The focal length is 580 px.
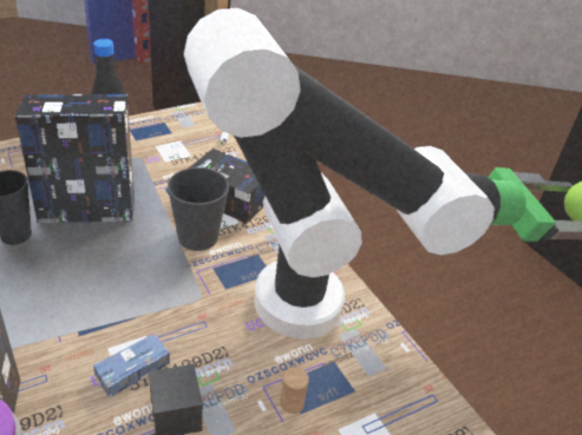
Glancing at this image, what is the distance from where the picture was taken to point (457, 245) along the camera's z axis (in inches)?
28.57

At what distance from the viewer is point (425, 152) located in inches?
28.85

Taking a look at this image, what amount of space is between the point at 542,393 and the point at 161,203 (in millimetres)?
1319

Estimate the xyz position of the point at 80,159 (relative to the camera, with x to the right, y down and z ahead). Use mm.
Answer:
(-308, -84, 821)

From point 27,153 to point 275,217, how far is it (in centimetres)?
38.4

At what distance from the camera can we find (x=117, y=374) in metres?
0.68

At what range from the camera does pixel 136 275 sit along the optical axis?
826 millimetres

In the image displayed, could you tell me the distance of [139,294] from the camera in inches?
31.50

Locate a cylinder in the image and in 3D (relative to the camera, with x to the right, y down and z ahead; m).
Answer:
[293,390], at (0.000, 0.190, 0.665)

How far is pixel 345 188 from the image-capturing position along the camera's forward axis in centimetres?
241.1

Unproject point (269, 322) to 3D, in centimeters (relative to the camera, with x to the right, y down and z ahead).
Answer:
(-3.0, 13.6, 77.3)

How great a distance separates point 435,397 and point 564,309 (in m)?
1.47

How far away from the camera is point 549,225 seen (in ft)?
2.54

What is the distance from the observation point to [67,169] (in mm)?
828
